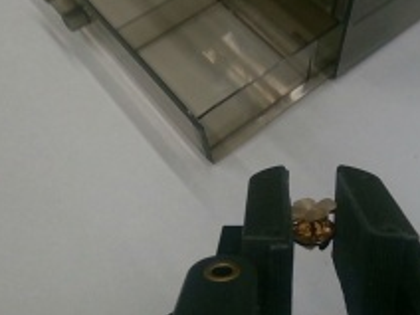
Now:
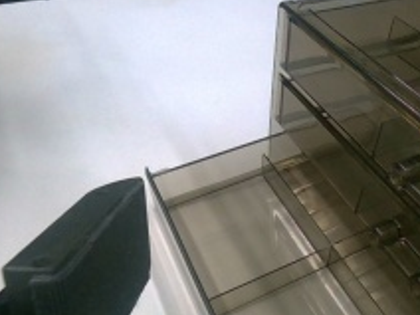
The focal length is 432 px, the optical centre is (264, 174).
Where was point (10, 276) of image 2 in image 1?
on the gripper
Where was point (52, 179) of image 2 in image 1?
out of view
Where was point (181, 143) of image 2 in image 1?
out of view
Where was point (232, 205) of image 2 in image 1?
out of view
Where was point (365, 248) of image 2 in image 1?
out of view
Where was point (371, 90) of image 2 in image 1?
out of view
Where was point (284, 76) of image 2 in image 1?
out of view
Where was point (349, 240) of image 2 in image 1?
out of view
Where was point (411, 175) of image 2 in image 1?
out of view
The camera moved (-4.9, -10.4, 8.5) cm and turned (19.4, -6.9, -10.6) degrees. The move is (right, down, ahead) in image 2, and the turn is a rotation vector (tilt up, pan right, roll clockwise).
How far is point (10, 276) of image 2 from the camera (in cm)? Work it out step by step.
In image 1: it moves with the camera, so can't triangulate
Depth by eye ≈ 5.7 cm
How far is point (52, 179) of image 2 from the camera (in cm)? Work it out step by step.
In image 1: out of view, so can't triangulate
Depth by eye ≈ 25.9 cm
